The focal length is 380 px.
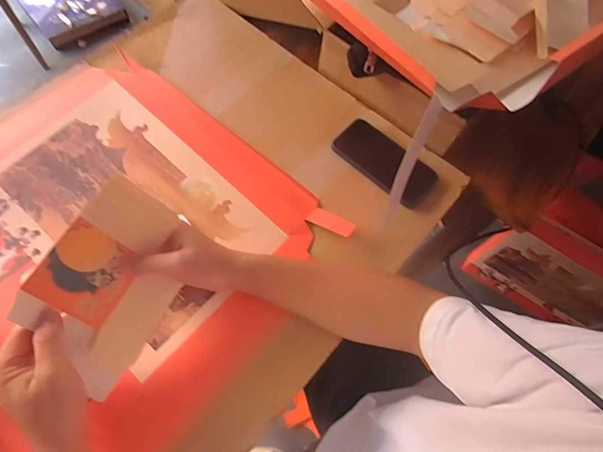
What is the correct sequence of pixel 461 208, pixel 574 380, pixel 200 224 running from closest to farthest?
pixel 574 380, pixel 200 224, pixel 461 208

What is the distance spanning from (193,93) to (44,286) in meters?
0.39

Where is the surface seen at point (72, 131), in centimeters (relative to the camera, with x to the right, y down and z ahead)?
(-33.6, -14.0, 54.0)

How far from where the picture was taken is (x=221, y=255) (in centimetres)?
42.3

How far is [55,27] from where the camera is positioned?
1596mm

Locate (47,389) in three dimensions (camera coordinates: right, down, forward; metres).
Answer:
(-0.227, 0.146, 0.326)

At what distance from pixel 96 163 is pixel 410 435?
52.9cm

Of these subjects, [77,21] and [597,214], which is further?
[77,21]

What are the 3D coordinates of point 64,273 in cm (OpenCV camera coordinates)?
(-23.3, 4.7, 36.0)

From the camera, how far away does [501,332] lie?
0.36m

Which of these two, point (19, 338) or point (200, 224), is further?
point (200, 224)

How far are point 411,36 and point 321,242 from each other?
1.075 ft

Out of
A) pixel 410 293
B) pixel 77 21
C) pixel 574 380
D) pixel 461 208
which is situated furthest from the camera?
pixel 77 21

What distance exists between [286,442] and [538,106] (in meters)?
1.03

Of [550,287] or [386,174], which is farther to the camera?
[550,287]

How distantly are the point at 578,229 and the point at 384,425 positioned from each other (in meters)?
1.09

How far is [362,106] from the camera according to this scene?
636 millimetres

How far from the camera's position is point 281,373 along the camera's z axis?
45.1 cm

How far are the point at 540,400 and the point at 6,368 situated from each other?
0.45 metres

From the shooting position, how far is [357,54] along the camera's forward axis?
1.831ft

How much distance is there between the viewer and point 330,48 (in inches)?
24.08

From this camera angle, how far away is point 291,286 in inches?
17.29

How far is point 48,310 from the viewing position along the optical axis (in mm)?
356
